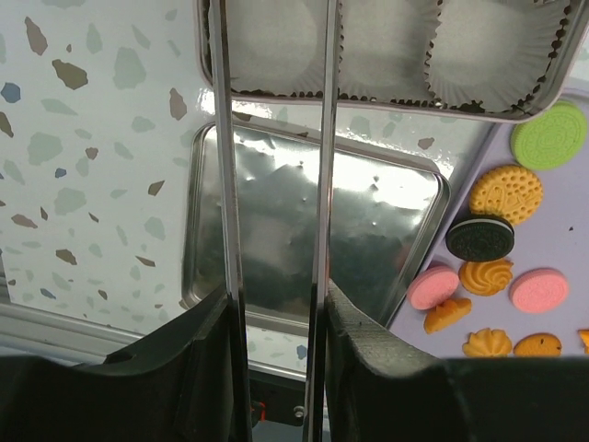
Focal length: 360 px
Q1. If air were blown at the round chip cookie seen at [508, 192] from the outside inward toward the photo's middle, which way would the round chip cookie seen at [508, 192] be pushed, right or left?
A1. left

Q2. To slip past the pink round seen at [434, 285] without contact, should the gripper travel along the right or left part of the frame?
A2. left

